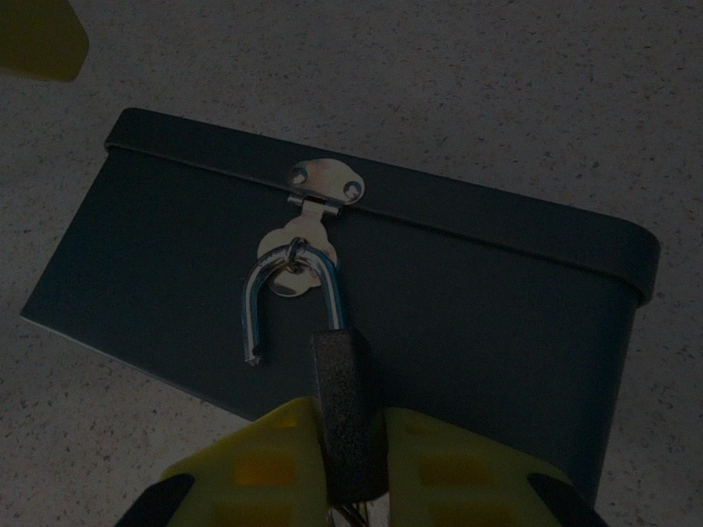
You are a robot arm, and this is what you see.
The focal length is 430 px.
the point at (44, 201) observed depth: 31 cm
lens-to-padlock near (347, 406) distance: 8 cm
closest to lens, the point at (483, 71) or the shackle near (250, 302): the shackle near (250, 302)
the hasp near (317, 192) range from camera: 12 cm
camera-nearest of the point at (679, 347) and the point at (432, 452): the point at (432, 452)
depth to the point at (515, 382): 10 cm
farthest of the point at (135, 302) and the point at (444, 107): the point at (444, 107)
